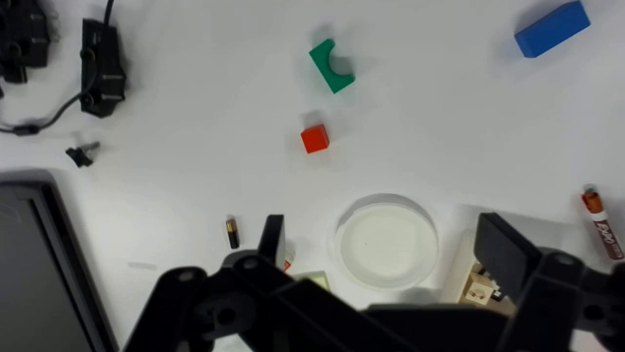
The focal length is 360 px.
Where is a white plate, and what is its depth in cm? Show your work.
Position in the image: (387, 244)
Opposite edges: (335, 246), (438, 246)
Size in pixels = 438 - 335 = 103 px
Real size ~ 15.0 cm
Distance from the camera = focal length * real size / size in pixels = 360 * 15.0 / 103 = 52.4 cm
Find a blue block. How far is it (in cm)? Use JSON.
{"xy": [552, 29], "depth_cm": 38.6}
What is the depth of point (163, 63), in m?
0.504
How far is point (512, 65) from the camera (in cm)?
42.4
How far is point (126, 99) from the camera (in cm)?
53.5
